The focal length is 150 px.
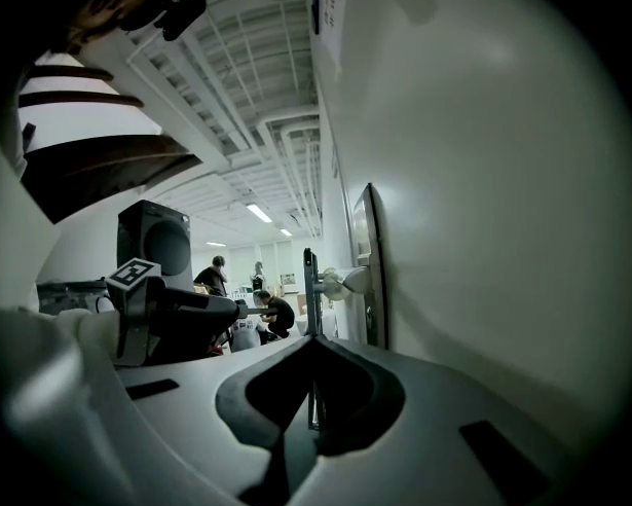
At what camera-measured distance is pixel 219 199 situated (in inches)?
104.68

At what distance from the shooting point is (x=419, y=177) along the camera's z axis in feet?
0.34

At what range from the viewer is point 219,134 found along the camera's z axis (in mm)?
1339

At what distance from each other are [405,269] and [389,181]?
9.6cm

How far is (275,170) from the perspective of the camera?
2199 millimetres

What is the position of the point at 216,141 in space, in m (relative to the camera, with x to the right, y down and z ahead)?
(-1.081, -1.227, 1.327)

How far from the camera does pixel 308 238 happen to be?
6119mm

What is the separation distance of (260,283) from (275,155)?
119.34 inches

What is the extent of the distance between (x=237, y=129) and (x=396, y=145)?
1.63 m

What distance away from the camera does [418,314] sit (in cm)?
12.5

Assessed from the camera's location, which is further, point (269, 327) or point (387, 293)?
point (269, 327)

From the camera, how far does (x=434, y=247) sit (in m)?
0.10

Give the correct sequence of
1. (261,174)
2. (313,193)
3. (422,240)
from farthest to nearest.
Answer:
(313,193) > (261,174) > (422,240)

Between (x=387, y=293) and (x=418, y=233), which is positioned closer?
(x=418, y=233)

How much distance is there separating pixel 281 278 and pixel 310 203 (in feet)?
11.55

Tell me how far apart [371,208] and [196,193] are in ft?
10.25

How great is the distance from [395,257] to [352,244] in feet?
0.81

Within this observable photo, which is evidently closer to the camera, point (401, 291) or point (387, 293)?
point (401, 291)

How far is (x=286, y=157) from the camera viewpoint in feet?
5.30

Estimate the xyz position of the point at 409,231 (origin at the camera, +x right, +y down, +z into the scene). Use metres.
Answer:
(0.087, -0.020, 0.132)

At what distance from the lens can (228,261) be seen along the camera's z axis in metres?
5.63

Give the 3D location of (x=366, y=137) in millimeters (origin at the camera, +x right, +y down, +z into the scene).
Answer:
(71, -163, 186)

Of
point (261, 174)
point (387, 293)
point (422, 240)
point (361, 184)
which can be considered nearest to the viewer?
point (422, 240)
